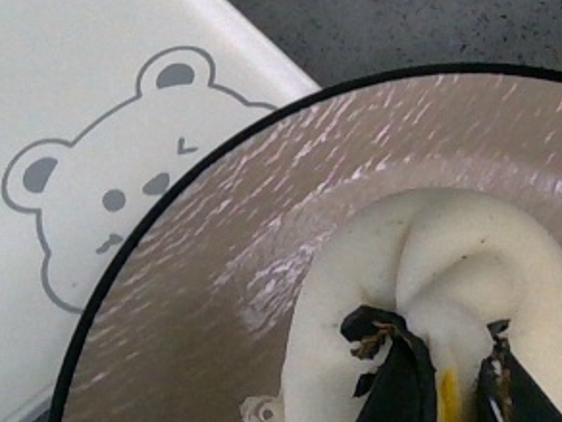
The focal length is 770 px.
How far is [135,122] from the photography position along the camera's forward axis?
32.6 cm

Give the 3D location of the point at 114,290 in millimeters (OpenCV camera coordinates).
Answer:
(-47, 22, 226)

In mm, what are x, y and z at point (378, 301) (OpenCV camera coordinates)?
(14, 12, 106)

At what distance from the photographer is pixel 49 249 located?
303mm

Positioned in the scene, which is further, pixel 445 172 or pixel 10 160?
pixel 10 160

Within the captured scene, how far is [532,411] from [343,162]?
0.16 m

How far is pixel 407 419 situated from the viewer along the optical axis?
0.08 metres

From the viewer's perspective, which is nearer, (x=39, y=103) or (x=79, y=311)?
(x=79, y=311)

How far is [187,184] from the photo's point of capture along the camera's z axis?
0.779ft

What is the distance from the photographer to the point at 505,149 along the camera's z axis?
0.23 metres

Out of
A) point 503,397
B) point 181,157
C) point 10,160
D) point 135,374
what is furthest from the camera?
point 10,160

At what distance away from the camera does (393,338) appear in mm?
94

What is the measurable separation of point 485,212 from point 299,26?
24.1 centimetres

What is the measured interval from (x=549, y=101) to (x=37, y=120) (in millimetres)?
219

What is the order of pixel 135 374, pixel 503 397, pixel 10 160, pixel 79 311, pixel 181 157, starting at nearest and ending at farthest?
pixel 503 397, pixel 135 374, pixel 79 311, pixel 181 157, pixel 10 160

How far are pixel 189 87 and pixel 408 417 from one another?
0.26m

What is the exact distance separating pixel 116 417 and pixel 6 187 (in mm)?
147

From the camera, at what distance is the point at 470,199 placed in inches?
4.26

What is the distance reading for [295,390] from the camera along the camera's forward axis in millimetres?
109

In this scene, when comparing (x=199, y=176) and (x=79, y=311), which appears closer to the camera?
(x=199, y=176)

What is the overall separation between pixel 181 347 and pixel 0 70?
19.9 cm

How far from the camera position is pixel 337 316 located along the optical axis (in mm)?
108

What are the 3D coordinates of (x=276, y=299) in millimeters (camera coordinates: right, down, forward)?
(-1, 26, 233)
